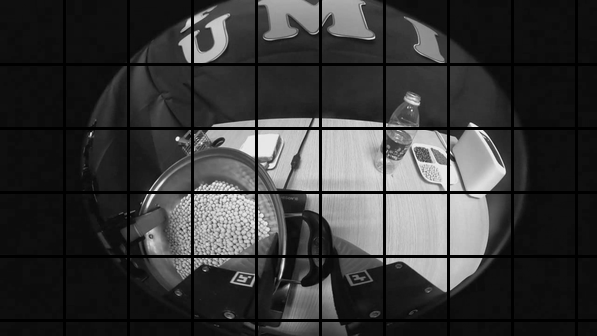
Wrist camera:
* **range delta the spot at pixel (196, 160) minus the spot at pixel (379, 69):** -12 cm
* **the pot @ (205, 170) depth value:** 19 cm
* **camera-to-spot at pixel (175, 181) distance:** 18 cm
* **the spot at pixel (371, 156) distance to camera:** 37 cm
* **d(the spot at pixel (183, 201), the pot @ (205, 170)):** 8 cm
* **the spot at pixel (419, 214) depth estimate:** 24 cm
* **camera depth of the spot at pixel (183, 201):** 19 cm
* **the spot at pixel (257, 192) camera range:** 18 cm
